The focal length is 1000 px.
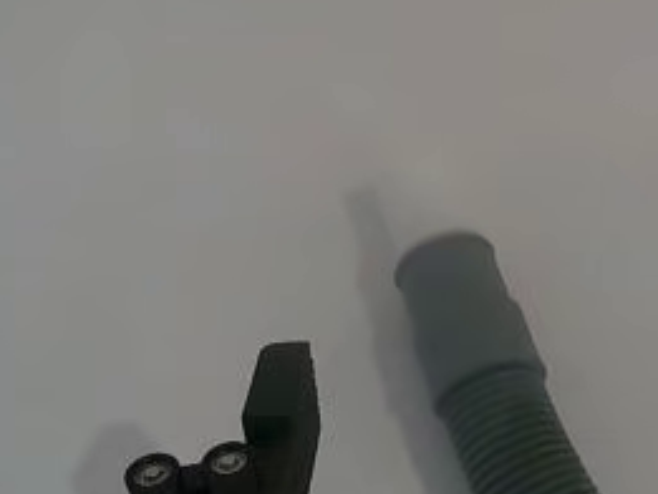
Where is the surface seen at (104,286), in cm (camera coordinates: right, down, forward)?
(-5.2, 0.9, 24.6)

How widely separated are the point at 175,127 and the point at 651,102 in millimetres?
132

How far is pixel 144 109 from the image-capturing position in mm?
277

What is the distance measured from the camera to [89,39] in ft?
0.959

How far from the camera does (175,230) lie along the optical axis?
0.833 feet

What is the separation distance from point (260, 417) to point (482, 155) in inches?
5.19

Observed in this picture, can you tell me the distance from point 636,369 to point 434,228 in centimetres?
6.2

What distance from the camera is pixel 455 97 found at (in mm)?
276

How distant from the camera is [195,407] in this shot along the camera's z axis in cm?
22.8

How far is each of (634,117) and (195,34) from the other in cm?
12.7

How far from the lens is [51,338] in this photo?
0.239m

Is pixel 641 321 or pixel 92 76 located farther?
pixel 92 76

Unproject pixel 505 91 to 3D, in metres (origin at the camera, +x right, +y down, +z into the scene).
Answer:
(0.050, -0.044, 0.276)

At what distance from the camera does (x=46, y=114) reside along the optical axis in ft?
0.909

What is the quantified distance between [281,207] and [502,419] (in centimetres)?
8.5

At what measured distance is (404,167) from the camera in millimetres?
263

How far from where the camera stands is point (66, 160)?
0.268 m

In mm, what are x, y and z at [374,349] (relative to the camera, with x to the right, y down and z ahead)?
(11, 24, 234)

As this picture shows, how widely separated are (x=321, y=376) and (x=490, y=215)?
61mm
